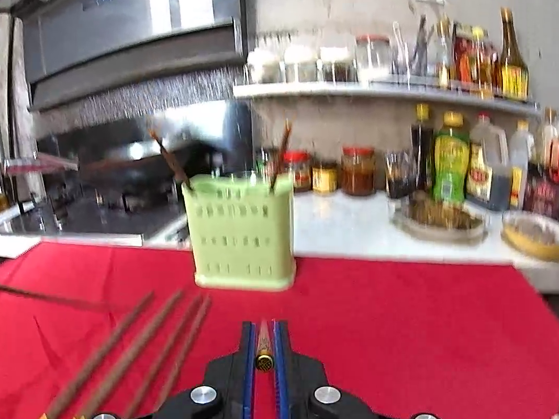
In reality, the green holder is 5.3 in wide.
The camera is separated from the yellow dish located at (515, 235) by 18.6 in.
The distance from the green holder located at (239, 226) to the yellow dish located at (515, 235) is 20.3 in.
